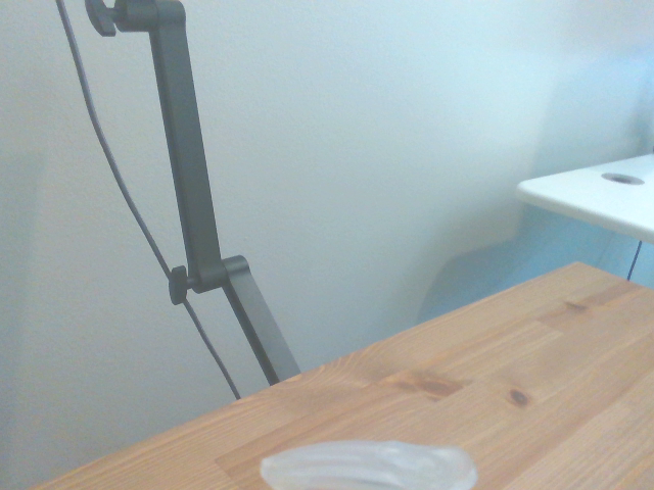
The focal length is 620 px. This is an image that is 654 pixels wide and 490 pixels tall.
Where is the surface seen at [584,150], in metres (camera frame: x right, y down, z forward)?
(0.501, -0.197, 1.203)

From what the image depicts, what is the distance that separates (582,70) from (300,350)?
0.700 m

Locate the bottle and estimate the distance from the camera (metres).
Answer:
(368,468), 0.393 metres

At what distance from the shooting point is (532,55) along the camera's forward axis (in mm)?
1002

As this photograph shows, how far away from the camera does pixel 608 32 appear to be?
1.098 m

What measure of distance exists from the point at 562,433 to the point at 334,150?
1.613 feet

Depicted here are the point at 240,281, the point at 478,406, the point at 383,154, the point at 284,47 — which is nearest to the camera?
the point at 478,406

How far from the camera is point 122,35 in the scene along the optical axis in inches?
23.71

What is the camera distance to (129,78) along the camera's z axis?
0.621 m

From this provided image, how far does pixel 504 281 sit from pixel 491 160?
285mm

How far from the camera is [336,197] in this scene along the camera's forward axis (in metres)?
0.859

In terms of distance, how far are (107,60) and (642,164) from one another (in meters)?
1.070

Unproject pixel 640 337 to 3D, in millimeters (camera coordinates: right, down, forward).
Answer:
(293, 79, 579)

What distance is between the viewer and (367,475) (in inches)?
15.26

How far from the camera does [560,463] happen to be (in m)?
0.412

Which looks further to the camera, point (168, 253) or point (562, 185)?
point (562, 185)

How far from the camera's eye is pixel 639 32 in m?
1.153

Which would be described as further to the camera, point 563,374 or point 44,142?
point 44,142
